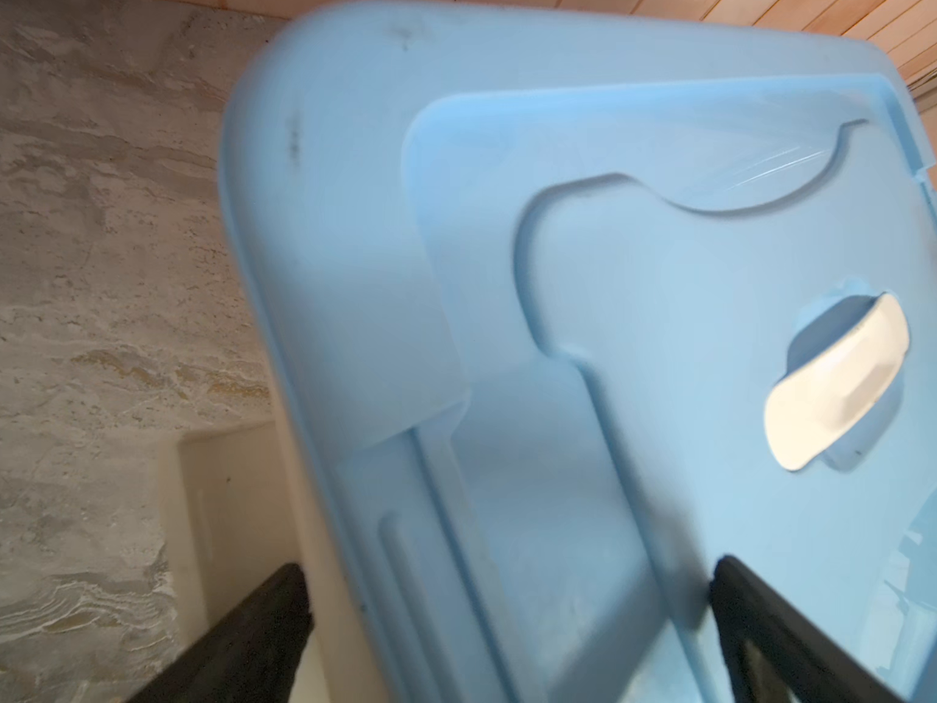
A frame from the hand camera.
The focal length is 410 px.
How far ahead of your fingertips is the blue lid, counting only the way the gripper faces?
About 34 mm
In this picture, the blue lid is left of the gripper or right?
Right
Camera frame question: should the TCP go up or down to point at the blue lid?
Up
